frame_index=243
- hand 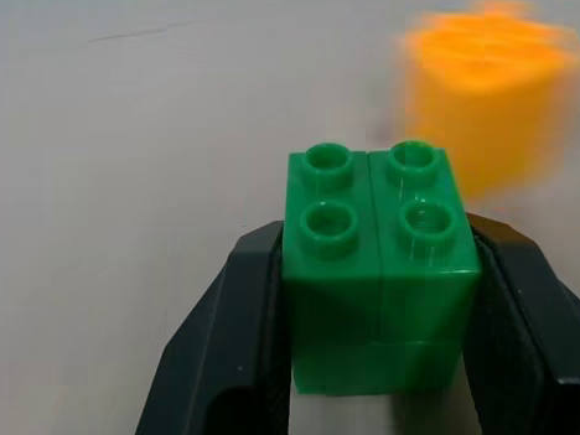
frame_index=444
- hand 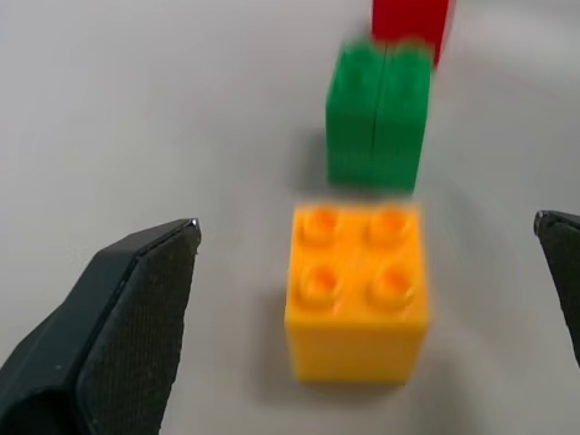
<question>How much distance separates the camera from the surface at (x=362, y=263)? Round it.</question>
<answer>about 11 centimeters</answer>
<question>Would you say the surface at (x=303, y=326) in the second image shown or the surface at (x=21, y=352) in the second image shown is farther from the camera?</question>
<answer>the surface at (x=303, y=326) in the second image shown</answer>
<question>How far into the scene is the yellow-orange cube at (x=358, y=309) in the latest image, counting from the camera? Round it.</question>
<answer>about 10 centimeters</answer>
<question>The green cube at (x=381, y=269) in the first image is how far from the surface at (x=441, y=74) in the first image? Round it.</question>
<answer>about 6 centimeters</answer>
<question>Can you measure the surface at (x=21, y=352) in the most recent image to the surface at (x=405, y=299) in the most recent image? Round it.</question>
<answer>about 7 centimeters</answer>
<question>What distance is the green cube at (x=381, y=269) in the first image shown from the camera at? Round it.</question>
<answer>about 7 centimeters</answer>
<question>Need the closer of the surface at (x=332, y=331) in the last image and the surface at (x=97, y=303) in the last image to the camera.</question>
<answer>the surface at (x=97, y=303) in the last image</answer>
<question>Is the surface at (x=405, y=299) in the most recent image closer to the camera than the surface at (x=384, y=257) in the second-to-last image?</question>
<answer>nope</answer>
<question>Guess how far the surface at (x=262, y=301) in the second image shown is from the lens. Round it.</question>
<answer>about 14 centimeters</answer>
